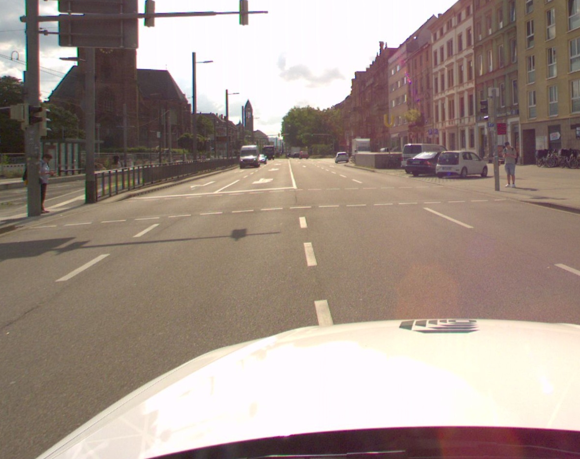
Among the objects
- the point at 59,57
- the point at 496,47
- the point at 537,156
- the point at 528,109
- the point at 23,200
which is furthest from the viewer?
the point at 496,47

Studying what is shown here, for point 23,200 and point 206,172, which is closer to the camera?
point 23,200

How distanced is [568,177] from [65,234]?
20019mm

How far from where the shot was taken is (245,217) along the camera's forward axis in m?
11.4

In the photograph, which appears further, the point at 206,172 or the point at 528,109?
the point at 206,172

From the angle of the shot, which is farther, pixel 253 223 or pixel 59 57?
pixel 59 57

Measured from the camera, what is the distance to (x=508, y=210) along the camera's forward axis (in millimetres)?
10286

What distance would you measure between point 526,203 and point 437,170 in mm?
13929

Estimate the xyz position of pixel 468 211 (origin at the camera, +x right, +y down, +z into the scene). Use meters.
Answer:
(4.15, -0.32, 10.57)

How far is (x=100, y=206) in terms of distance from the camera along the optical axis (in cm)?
1719

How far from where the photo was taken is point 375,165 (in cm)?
3958

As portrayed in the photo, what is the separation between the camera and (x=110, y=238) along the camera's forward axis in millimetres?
10212

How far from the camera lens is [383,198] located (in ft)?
45.1

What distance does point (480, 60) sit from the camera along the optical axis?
42.0 meters

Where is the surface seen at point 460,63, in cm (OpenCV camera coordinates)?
(1780, -1718, 4625)

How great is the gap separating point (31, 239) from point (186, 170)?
22.2 m

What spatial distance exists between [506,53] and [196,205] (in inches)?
1257

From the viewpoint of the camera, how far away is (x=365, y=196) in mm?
14678

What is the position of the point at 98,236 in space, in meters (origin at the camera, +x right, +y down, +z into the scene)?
(-3.39, 0.02, 10.54)

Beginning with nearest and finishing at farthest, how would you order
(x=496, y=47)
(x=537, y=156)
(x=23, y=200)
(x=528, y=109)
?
(x=23, y=200) < (x=537, y=156) < (x=528, y=109) < (x=496, y=47)

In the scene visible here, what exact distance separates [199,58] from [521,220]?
33.7 metres

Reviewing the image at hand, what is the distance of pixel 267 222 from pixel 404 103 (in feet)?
223

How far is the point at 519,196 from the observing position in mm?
13019
